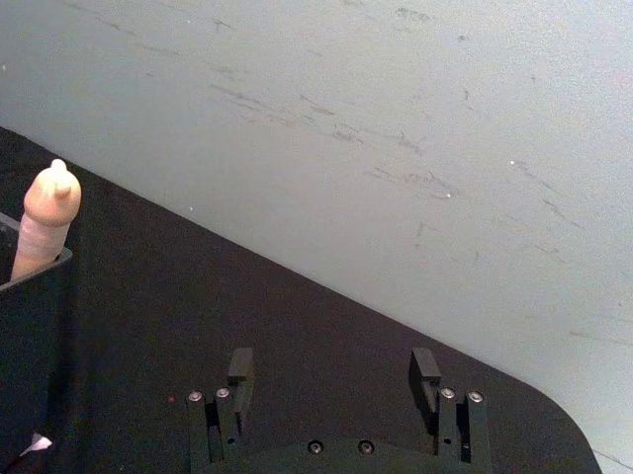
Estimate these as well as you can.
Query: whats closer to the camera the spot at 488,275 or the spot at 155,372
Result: The spot at 155,372
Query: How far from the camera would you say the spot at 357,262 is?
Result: 43.3 cm
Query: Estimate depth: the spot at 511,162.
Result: 35.6 cm
